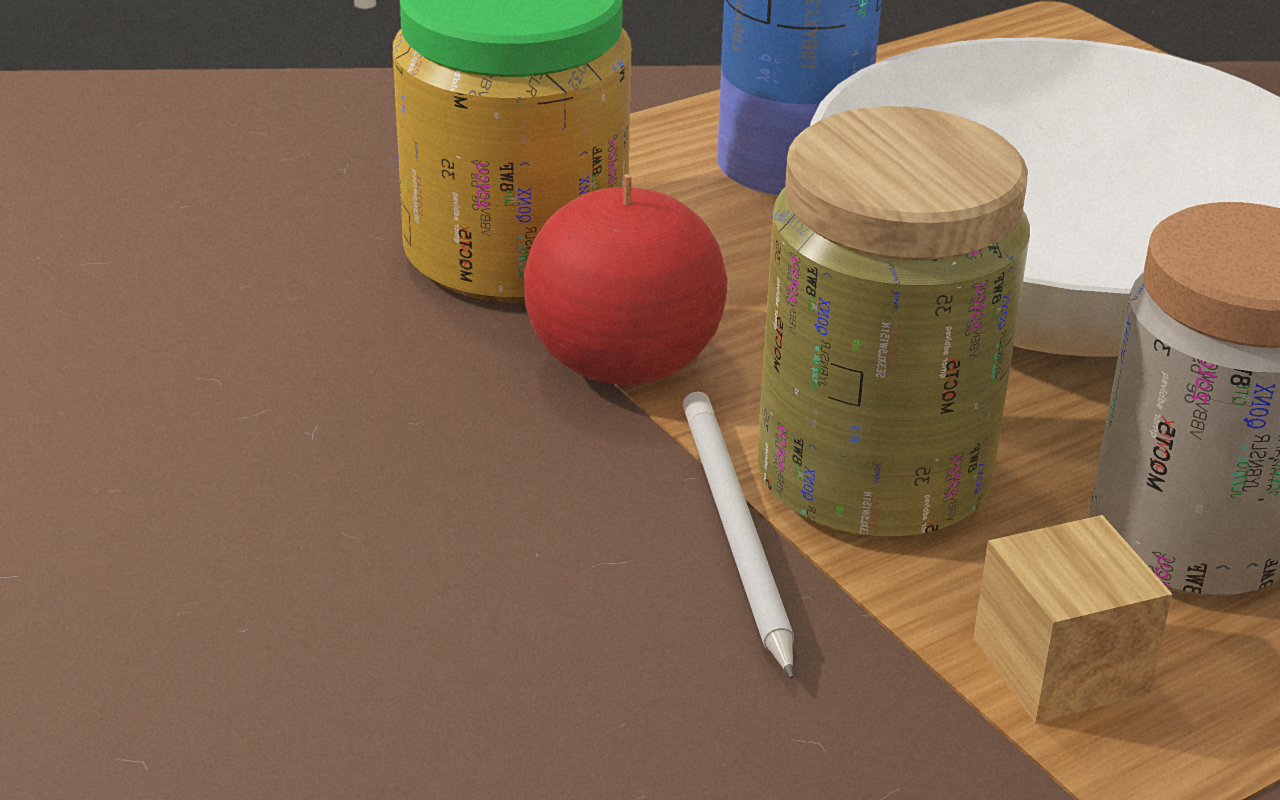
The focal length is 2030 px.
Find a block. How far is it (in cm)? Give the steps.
Position in the image: (1070, 617)
Endpoints: (1052, 526), (1092, 707)
Size in the image = sqrt((1092 - 1052)**2 + (707 - 526)**2) = 185 px
Real size ~ 5.1 cm
Distance = focal length * real size / size in the image = 2030 * 5.1 / 185 = 56.0 cm
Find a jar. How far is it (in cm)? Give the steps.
Position in the image: (891, 319)
Endpoints: (877, 538), (910, 107)
Size in the image = sqrt((910 - 877)**2 + (538 - 107)**2) = 432 px
Real size ~ 12.9 cm
Distance = focal length * real size / size in the image = 2030 * 12.9 / 432 = 60.6 cm
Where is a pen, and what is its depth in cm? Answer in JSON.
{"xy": [740, 531], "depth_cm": 60.5}
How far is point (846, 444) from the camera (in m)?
0.59
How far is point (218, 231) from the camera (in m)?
0.76
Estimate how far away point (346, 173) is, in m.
0.80
